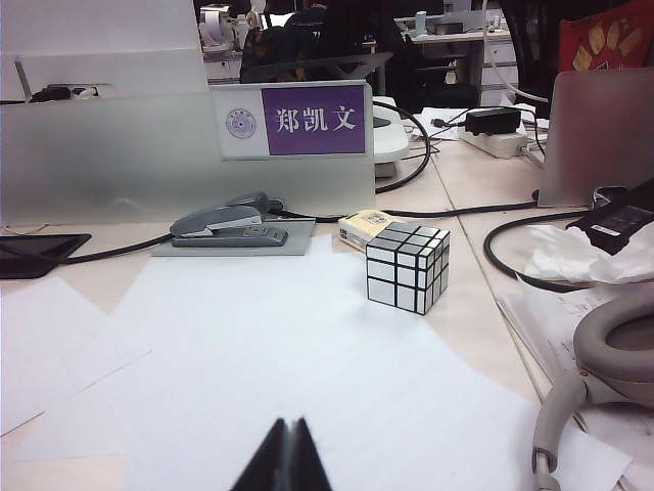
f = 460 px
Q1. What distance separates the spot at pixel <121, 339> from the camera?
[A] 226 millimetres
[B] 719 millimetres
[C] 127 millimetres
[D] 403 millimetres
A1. D

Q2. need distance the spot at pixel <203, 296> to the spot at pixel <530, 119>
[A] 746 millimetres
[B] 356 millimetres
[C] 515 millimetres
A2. A

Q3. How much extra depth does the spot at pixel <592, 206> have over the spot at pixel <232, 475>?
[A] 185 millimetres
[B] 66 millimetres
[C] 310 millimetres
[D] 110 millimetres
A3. C

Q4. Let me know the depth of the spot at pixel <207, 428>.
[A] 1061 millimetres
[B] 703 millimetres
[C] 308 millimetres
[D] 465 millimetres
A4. C

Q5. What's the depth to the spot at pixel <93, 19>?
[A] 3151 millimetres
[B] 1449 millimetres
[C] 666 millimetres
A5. C

